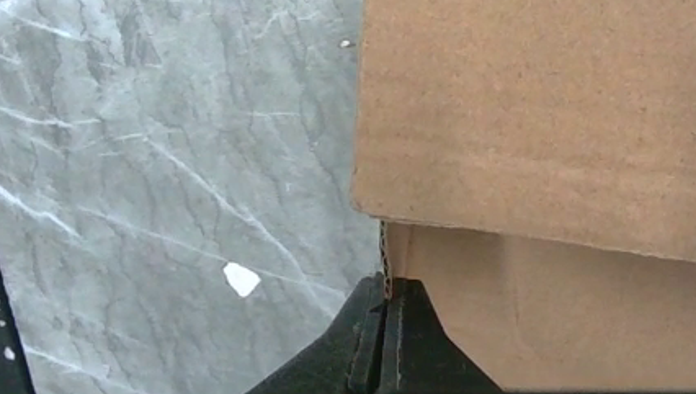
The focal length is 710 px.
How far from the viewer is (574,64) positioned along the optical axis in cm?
9.5

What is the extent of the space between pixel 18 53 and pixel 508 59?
0.140 meters

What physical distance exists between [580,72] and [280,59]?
92mm

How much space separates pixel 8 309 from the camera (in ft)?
0.706

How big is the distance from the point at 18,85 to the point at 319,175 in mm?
82

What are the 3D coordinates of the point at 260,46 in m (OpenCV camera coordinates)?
(-0.020, -0.036, 0.172)

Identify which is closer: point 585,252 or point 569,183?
point 569,183

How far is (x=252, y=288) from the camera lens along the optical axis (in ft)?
0.633

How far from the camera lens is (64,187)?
198 mm

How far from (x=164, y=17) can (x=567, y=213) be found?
0.116 meters

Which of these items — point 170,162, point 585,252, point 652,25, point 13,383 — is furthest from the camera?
point 13,383

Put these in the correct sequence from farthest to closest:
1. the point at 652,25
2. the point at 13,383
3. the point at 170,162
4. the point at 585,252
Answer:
the point at 13,383, the point at 170,162, the point at 585,252, the point at 652,25

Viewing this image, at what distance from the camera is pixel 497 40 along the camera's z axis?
0.319ft

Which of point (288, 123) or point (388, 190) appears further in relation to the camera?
point (288, 123)

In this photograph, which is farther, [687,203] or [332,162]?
[332,162]

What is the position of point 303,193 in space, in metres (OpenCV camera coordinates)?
(-0.011, -0.001, 0.181)

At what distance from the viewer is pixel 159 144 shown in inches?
7.35

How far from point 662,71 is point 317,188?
0.333 feet

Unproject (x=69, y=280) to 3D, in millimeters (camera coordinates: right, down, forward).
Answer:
(-77, 23, 207)

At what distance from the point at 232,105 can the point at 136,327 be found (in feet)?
0.238

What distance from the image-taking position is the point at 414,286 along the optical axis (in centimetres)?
13.5

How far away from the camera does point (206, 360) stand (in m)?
0.204

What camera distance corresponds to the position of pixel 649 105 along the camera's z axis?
9.4 cm
